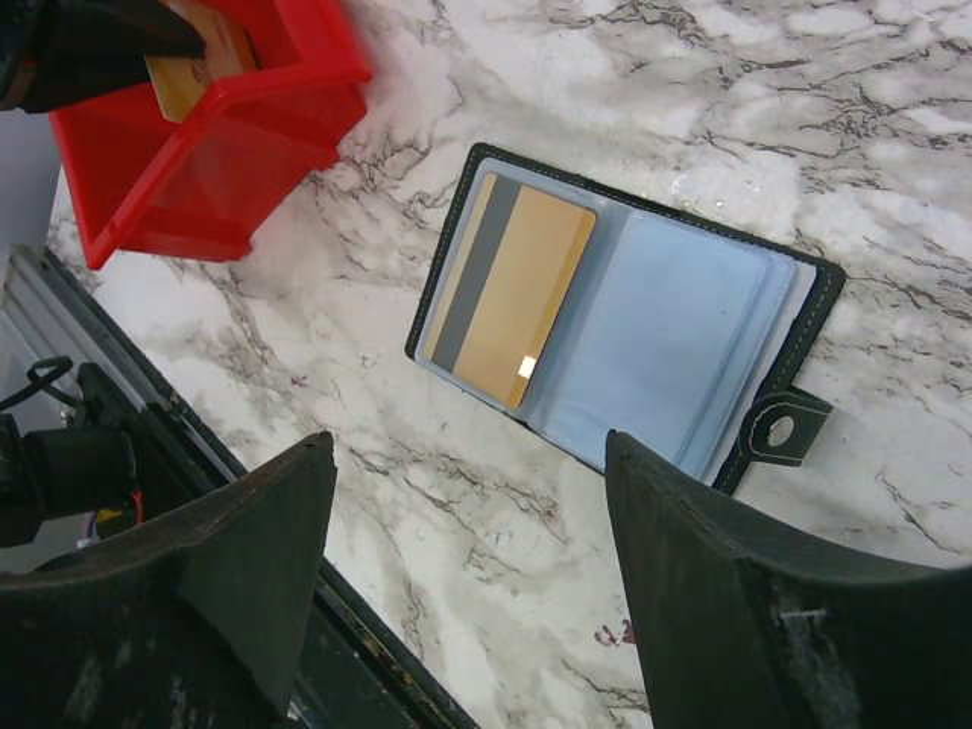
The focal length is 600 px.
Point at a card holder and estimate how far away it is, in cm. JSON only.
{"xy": [593, 310], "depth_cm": 22.9}
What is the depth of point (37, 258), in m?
0.566
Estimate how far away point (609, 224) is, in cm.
22.5
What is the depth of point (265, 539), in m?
0.103
